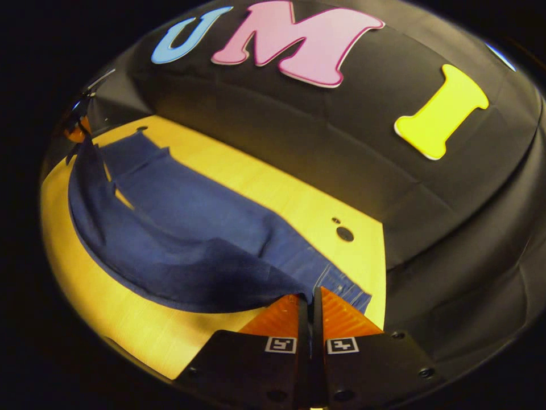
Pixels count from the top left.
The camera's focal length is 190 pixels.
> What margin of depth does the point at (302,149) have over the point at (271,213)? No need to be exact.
8 cm.
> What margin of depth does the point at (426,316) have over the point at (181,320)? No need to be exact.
18 cm.
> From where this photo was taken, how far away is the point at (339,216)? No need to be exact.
50 cm.
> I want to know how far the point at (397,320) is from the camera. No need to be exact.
46 cm.
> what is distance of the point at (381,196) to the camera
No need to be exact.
47 cm.
